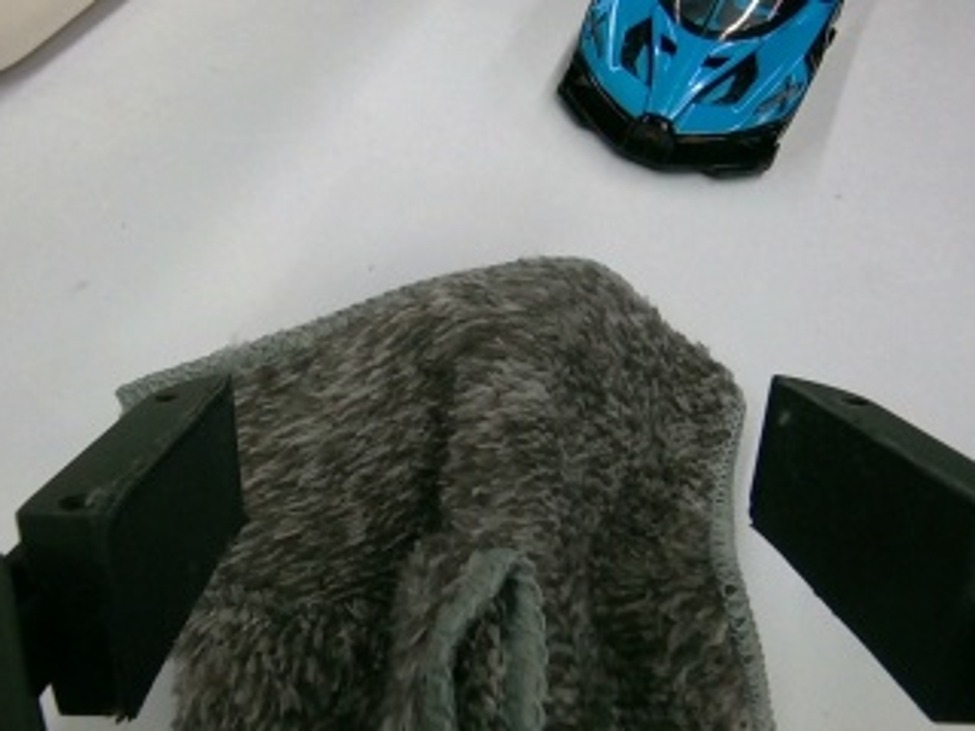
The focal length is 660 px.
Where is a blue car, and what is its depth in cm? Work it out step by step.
Pixel: (693, 68)
Opposite edges: (559, 88), (805, 88)
Size in pixels = 805 − 559 = 246 px
Real size ≈ 6.9 cm
Distance = focal length × real size / size in pixels = 660 × 6.9 / 246 = 18.5 cm
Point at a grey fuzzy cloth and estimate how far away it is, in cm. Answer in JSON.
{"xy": [476, 580], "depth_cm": 8.3}
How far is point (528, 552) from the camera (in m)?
0.093
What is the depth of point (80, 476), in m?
0.068
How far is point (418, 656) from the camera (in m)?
0.079
